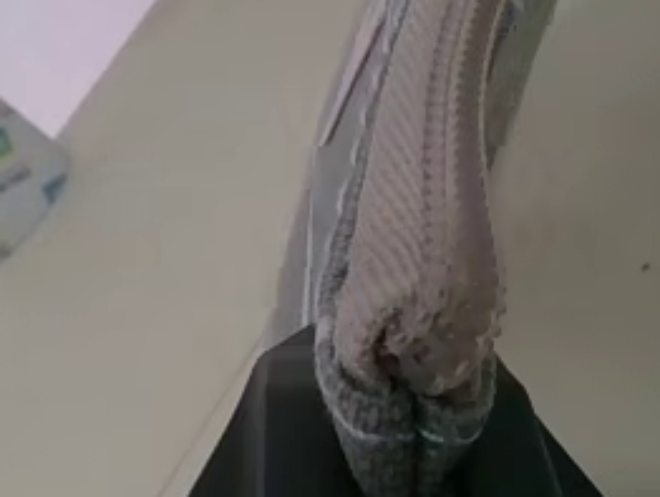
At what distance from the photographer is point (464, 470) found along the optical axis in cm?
6.7

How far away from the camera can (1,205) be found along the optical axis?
54.2 centimetres

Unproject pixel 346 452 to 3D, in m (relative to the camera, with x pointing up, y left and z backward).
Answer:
(-0.014, -0.001, -0.068)

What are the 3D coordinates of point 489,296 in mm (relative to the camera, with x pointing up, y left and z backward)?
(-3, -10, -66)

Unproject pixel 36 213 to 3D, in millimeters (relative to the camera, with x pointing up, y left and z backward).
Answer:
(20, 165, -551)

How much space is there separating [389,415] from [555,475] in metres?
0.01

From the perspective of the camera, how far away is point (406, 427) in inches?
2.63

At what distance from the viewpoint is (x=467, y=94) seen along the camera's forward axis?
0.255ft

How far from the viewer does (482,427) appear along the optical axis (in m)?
0.07

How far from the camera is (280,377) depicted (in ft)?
0.24

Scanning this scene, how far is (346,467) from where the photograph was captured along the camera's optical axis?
0.07 m

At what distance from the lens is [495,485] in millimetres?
66

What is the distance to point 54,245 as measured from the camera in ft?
1.67
